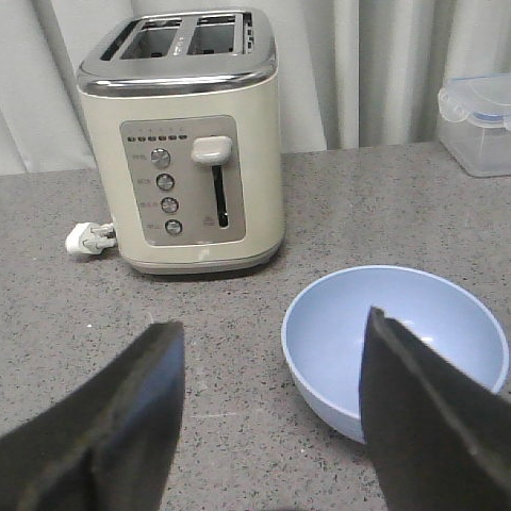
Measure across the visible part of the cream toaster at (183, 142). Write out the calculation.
Physical size ≈ 14.1 cm
Opposite edges: (94, 151), (278, 134)
Size in pixels = sqrt((278 - 94)^2 + (151 - 134)^2) = 185 px
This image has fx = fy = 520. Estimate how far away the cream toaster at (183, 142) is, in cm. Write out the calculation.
Depth = focal length * physical size / size in pixels = 520 * 14.1 / 185 = 39.6 cm
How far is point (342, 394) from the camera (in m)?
0.35
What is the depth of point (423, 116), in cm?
69.2
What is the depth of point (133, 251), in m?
0.44
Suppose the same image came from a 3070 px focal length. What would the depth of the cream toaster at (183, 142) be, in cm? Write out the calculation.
Depth = focal length * physical size / size in pixels = 3070 * 14.1 / 185 = 234.0 cm
